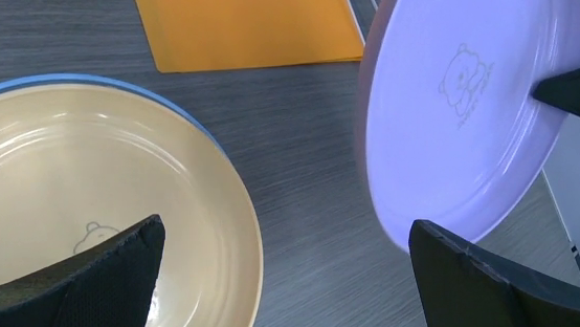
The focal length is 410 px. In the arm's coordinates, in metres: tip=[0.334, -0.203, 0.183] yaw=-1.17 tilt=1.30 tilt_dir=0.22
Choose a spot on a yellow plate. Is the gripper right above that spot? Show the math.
Yellow plate: pixel (71, 158)
Going straight down, the gripper lands at: (168, 273)
Gap right in the image ≈ -0.067 m
Gap up in the image ≈ 0.062 m
Image right, in the arm's axes = (cos(yaw), sin(yaw)) = (cos(-1.17), sin(-1.17)) = (0.390, -0.921)
Image up, in the arm's axes = (-sin(yaw), cos(yaw)) = (0.921, 0.390)
Move = gap right × image right + gap up × image up = -0.067 × (0.390, -0.921) + 0.062 × (0.921, 0.390) = (0.031, 0.086) m
Target = tip + move = (0.334, -0.203) + (0.031, 0.086) = (0.365, -0.117) m
Length of the move = √(0.031² + 0.086²) = 0.091 m
Lined up (within 0.02 m)? 0.091 ≥ 0.02, so no
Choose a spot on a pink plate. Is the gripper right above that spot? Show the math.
Pink plate: pixel (485, 14)
Going straight down, the gripper lands at: (168, 273)
Gap right in the image ≈ 0.099 m
Gap up in the image ≈ 0.122 m
Image right, in the arm's axes = (cos(yaw), sin(yaw)) = (cos(-1.17), sin(-1.17)) = (0.390, -0.921)
Image up, in the arm's axes = (-sin(yaw), cos(yaw)) = (0.921, 0.390)
Move = gap right × image right + gap up × image up = 0.099 × (0.390, -0.921) + 0.122 × (0.921, 0.390) = (0.151, -0.044) m
Target = tip + move = (0.334, -0.203) + (0.151, -0.044) = (0.485, -0.247) m
Length of the move = √(0.151² + (-0.044)²) = 0.157 m
Lined up (within 0.02 m)? 0.157 ≥ 0.02, so no
